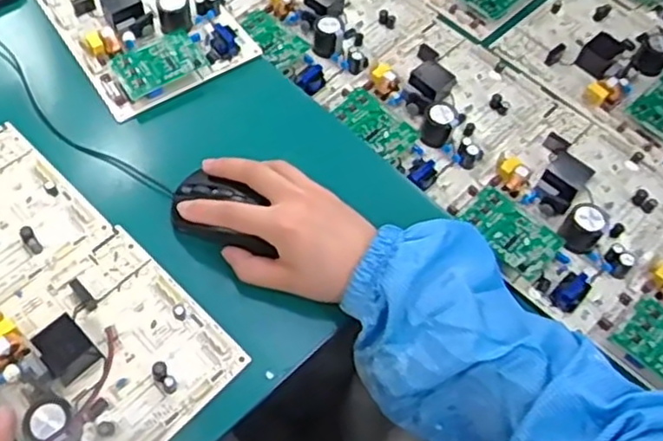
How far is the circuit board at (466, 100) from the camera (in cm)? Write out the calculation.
Edge pixels: (319, 100), (559, 106)
Physical size ≈ 22.0 cm
Apparent size = √((559 − 319)² + (106 − 100)²) = 240 px
Focal length ≈ 680 px
Distance = focal length × physical size / apparent size = 680 × 22.0 / 240 = 62.3 cm
